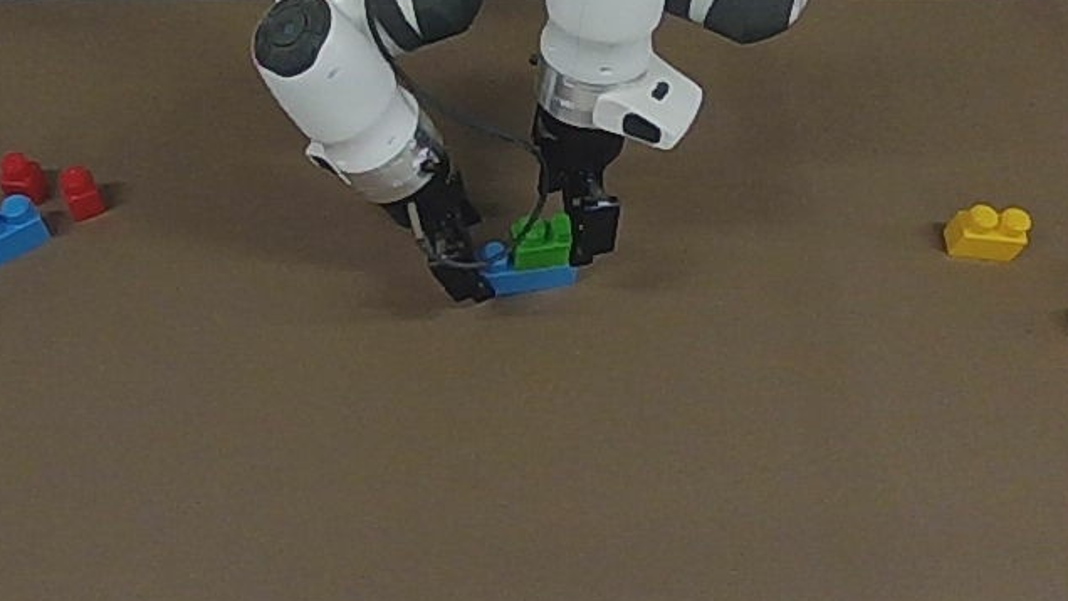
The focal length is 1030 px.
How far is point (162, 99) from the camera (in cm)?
113.8
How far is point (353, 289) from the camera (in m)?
1.003
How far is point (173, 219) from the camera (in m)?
1.048
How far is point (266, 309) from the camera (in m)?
0.990
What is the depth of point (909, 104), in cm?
114.7
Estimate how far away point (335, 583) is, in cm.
84.3
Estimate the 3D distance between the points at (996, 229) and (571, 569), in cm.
53.7
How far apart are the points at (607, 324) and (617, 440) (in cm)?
11.7
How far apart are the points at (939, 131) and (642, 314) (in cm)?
41.7
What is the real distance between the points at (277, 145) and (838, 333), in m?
0.597
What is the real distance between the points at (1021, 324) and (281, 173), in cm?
74.7
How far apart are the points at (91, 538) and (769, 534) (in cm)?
57.2
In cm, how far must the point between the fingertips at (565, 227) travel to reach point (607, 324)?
10.3
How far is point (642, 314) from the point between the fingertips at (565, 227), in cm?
11.7
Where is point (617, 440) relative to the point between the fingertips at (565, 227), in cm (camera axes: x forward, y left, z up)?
-5.7, -4.0, -18.9
